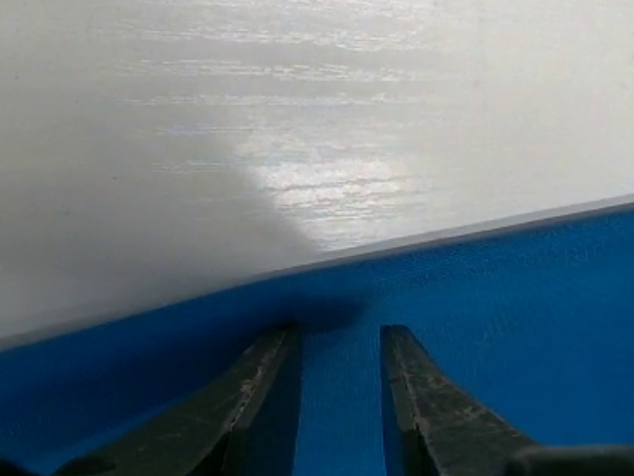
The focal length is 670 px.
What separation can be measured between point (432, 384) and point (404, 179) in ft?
0.189

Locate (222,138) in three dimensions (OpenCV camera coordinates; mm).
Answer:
(-17, -18, 125)

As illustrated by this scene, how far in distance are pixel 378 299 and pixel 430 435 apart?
0.080 metres

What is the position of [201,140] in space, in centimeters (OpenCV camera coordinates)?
(-2.1, -1.8, 12.3)

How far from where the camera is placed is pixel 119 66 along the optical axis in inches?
4.42

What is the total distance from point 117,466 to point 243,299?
0.234ft

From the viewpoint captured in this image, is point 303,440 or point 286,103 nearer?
point 286,103

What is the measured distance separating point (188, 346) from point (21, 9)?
7.0 cm

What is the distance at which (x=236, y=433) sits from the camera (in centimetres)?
8.6

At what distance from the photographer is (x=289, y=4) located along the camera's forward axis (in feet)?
0.392

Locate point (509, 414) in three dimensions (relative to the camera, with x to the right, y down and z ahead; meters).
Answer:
(0.059, 0.054, 0.201)

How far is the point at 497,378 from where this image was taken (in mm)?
192

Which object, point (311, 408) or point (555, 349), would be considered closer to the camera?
point (311, 408)

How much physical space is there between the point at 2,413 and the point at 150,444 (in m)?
0.064

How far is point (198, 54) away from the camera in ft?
0.383

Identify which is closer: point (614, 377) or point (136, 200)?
point (136, 200)

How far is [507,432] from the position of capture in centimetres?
8.2

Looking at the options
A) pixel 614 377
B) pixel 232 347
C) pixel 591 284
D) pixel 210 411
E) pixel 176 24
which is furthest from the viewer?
pixel 614 377

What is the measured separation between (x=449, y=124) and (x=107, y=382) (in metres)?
0.089

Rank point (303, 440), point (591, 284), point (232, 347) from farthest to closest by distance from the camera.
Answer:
point (591, 284)
point (303, 440)
point (232, 347)

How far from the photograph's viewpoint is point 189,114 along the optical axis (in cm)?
12.0

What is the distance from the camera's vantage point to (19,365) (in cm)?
12.8

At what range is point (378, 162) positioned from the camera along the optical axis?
14.2 centimetres
